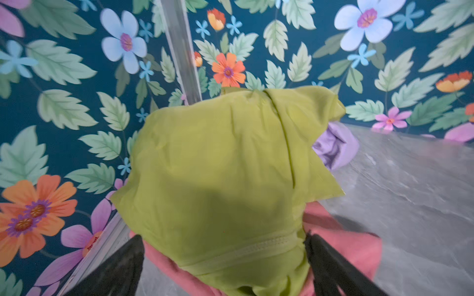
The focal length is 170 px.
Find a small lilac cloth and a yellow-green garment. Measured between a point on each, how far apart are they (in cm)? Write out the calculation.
Small lilac cloth: pixel (336, 145), depth ≈ 25.5 cm
Yellow-green garment: pixel (227, 174), depth ≈ 19.4 cm
Offset across the image ≈ 17.2 cm
Depth offset = 25.5 − 19.4 = 6.1 cm
Distance = √(offset across the image² + depth offset²) = √(17.2² + 6.1²) = 18.2 cm
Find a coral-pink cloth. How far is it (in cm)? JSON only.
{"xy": [359, 247], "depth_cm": 19.3}
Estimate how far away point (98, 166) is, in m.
0.28
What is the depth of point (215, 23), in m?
0.35
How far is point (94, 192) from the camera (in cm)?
28.2
